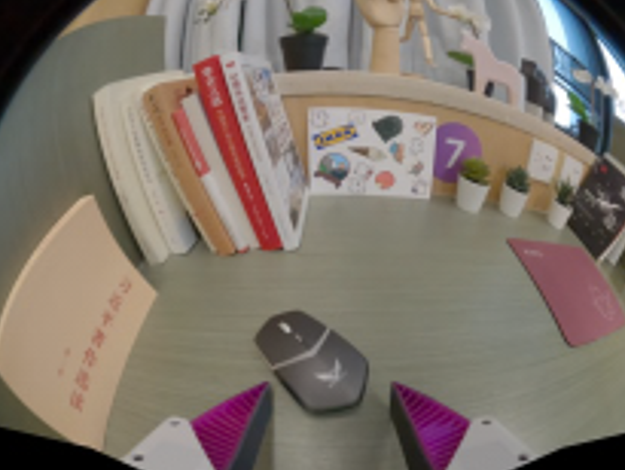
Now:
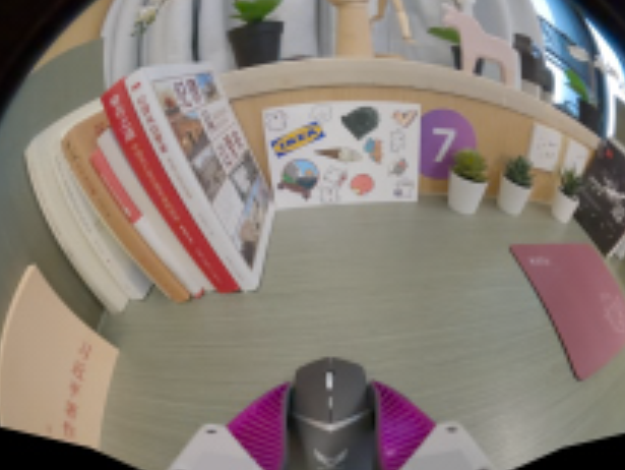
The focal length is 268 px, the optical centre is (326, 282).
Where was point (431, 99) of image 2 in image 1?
[446, 113]
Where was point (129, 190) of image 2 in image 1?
[203, 148]
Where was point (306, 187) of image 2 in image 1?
[338, 177]
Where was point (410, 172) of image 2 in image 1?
[425, 173]
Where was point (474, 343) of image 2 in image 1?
[476, 302]
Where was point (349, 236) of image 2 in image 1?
[373, 219]
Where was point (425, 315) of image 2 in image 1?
[436, 278]
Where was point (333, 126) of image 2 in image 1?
[365, 129]
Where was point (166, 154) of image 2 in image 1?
[247, 122]
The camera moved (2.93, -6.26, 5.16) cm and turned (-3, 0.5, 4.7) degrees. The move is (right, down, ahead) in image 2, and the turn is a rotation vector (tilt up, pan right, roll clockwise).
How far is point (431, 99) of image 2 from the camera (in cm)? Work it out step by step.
Match in image 1: (446, 113)
Lens distortion: too large to triangulate
Depth ≈ 28.0 cm
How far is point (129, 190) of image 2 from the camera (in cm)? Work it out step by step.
Match in image 1: (203, 148)
Lens distortion: too large to triangulate
Depth ≈ 17.5 cm
